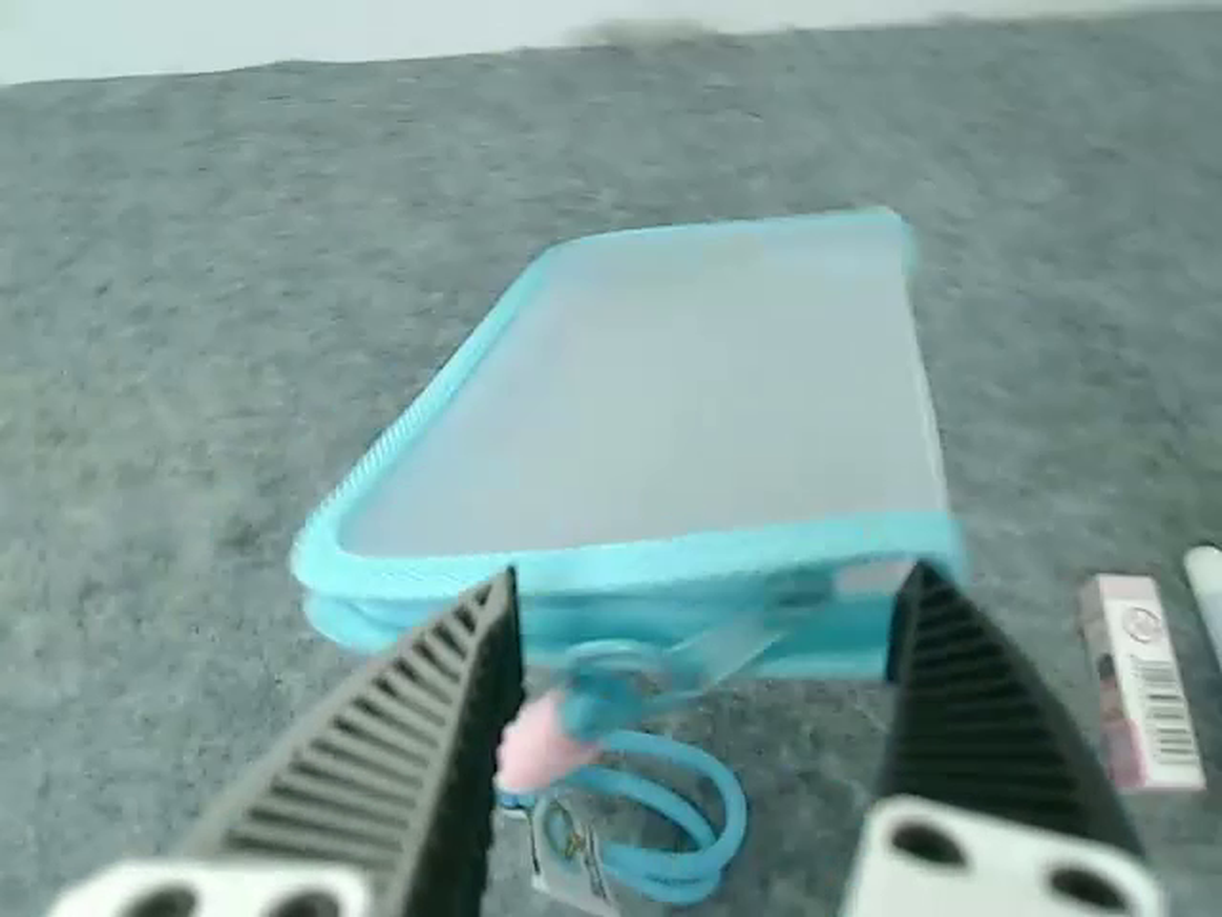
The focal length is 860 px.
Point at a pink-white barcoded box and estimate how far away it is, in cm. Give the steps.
Pixel: (1138, 679)
Endpoints: (1120, 575), (1159, 792)
Size in pixels = √((1159 − 1120)² + (792 − 575)²) = 220 px
Actual size ≈ 5.7 cm
Depth = focal length × actual size ÷ size in pixels = 860 × 5.7 ÷ 220 = 22.3 cm
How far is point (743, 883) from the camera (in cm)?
21.5
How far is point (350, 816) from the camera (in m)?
0.08
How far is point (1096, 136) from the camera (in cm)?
31.0
